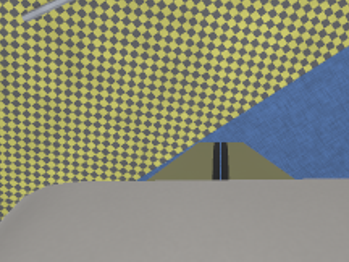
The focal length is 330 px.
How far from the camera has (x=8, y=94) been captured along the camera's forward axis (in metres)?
0.439

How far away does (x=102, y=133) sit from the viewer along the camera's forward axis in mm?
448

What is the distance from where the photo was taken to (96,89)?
16.56 inches

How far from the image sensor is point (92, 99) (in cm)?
42.7

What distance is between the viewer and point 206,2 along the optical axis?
351mm

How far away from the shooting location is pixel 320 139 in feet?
3.951
